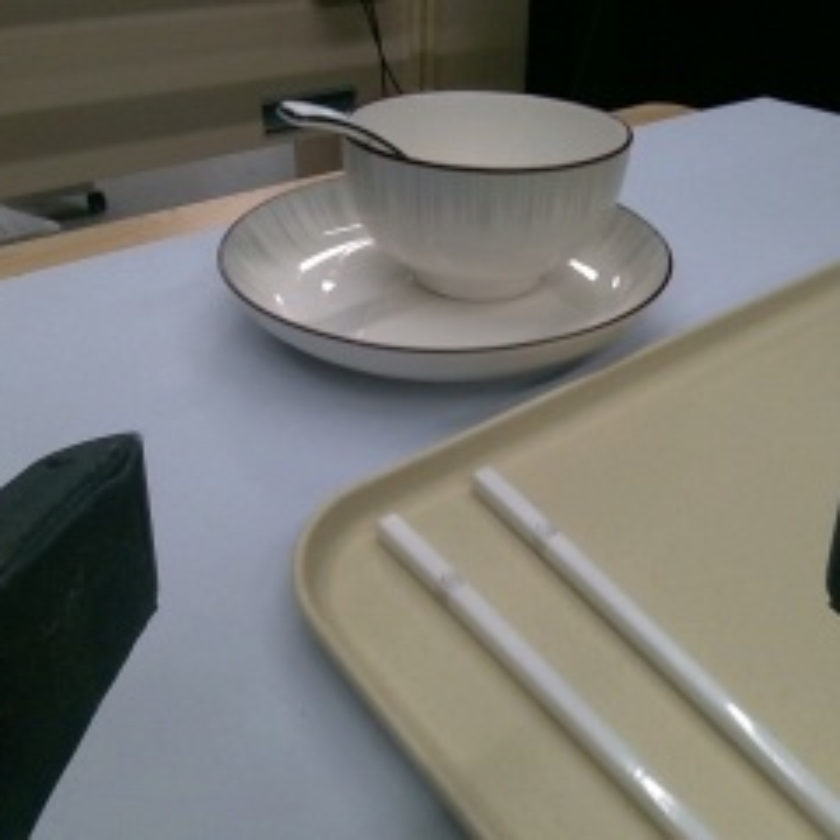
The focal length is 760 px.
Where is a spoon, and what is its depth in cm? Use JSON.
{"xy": [309, 113], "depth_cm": 25.4}
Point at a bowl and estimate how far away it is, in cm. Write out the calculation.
Position in the image: (477, 208)
Endpoints: (351, 196), (617, 196)
Size in the image = 617 - 351 = 266 px
Actual size ~ 9.9 cm
Distance from the camera = focal length * actual size / size in the image = 760 * 9.9 / 266 = 28.3 cm
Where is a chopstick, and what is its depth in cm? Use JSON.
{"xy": [757, 743], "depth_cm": 15.9}
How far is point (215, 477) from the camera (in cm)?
23.6
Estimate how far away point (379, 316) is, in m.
0.303
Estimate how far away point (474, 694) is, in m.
0.171
